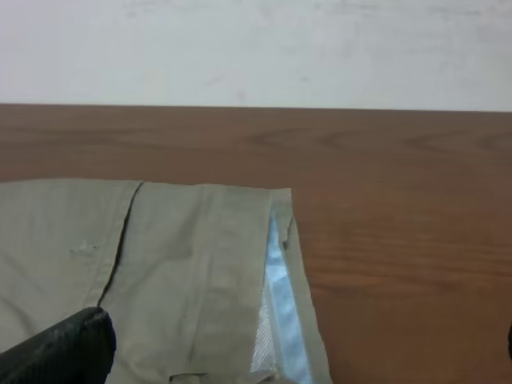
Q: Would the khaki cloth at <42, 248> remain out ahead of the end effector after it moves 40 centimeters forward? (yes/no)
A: no
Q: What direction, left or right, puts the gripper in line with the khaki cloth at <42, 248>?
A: left
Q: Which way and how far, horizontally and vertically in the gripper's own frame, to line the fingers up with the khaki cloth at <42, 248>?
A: left: 19.1 centimeters, then down: 10.3 centimeters
